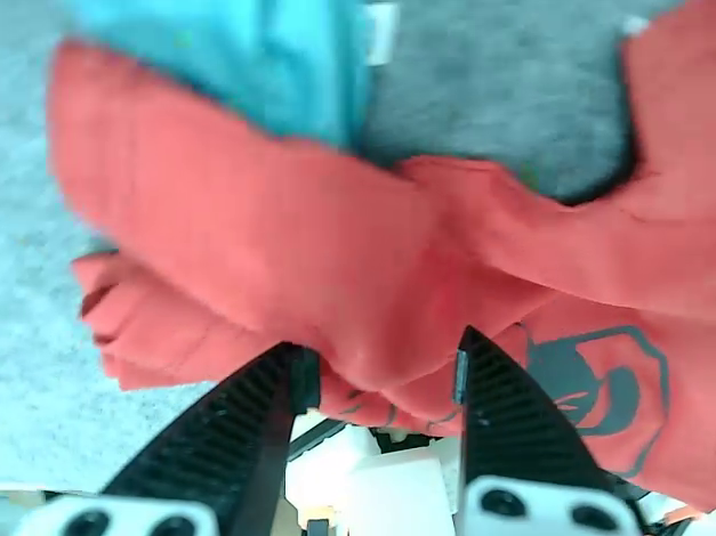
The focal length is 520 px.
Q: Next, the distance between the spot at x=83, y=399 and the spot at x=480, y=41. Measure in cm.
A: 21.4cm
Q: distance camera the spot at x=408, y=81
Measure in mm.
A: 143mm
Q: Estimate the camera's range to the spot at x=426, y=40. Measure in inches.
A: 5.4in
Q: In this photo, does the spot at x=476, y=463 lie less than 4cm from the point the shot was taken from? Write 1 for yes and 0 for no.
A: 0
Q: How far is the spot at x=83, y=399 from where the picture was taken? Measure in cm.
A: 22.9cm
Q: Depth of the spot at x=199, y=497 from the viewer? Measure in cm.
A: 8.2cm
